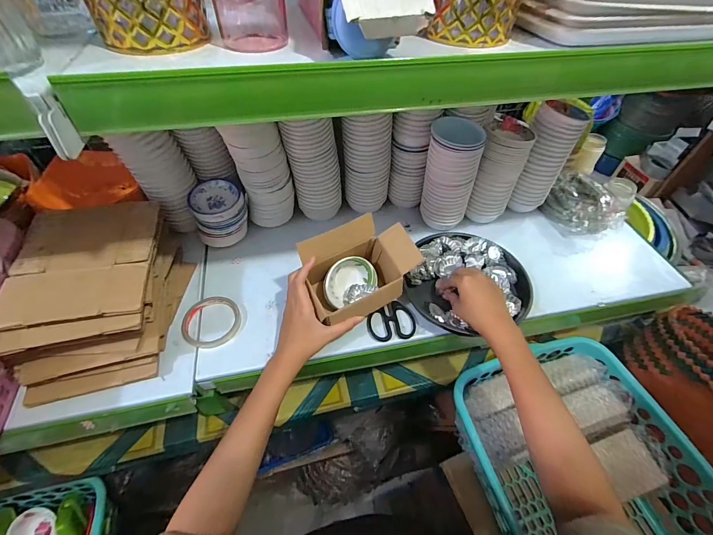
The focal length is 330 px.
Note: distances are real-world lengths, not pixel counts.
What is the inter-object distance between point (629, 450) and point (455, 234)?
17.86 inches

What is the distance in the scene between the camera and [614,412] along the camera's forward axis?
0.551m

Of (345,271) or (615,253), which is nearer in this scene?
(345,271)

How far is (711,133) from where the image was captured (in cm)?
165.8

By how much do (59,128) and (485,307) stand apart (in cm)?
49.7

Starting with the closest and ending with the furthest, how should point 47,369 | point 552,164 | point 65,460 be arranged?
point 47,369, point 65,460, point 552,164

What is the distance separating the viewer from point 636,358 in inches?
24.02

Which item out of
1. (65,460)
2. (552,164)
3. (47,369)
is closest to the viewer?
(47,369)

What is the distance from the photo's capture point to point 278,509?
114.5cm

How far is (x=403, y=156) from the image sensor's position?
24.07 inches

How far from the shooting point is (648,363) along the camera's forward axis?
58.9 centimetres

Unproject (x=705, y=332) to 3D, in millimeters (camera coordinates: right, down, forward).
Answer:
(681, 126, 636)

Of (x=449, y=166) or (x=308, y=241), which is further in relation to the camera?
(x=449, y=166)

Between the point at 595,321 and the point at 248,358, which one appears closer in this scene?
the point at 248,358

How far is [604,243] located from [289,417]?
2.314 feet

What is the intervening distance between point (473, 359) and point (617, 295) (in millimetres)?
275

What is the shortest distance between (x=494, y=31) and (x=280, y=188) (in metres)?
0.403

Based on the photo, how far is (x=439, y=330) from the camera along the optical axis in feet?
1.729

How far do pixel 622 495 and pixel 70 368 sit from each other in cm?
83.1

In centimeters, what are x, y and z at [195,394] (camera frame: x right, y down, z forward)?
(-23.5, 18.6, 47.7)

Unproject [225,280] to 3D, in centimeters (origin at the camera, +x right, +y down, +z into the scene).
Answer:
(-23.3, 2.4, 58.0)

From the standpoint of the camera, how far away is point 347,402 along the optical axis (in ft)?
1.946

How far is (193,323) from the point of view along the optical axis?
52.5 cm
